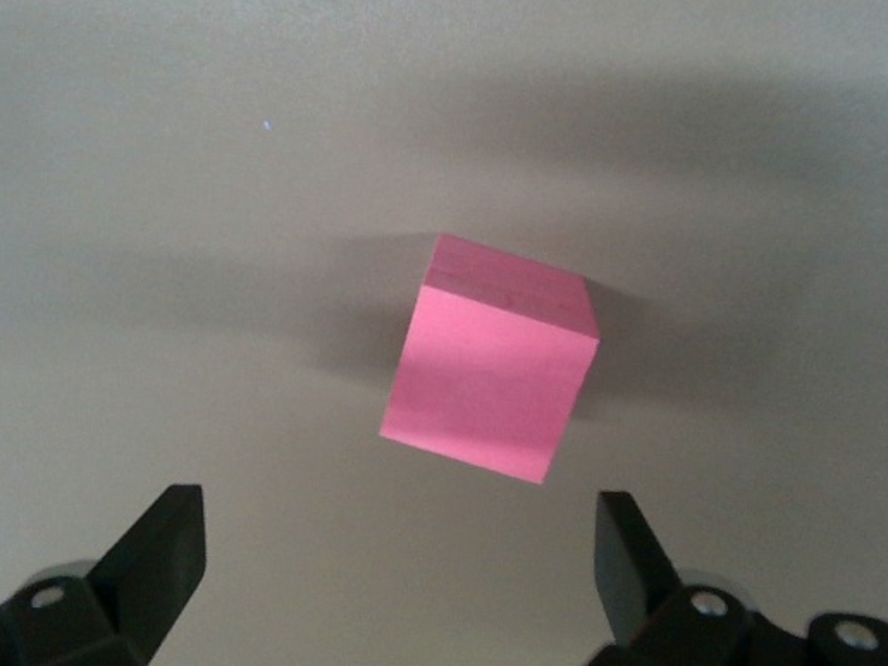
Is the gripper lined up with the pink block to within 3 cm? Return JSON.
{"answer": false}
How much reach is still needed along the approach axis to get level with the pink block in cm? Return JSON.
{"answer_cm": 5.7}
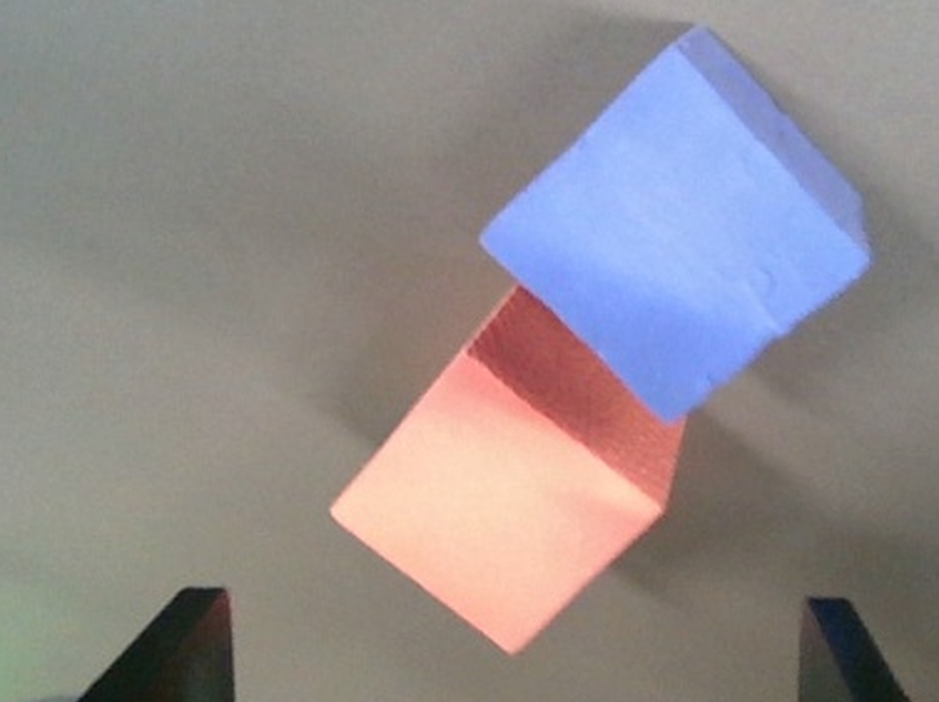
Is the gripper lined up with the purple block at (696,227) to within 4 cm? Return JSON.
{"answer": false}
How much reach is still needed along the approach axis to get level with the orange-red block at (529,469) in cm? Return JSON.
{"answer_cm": 6.2}
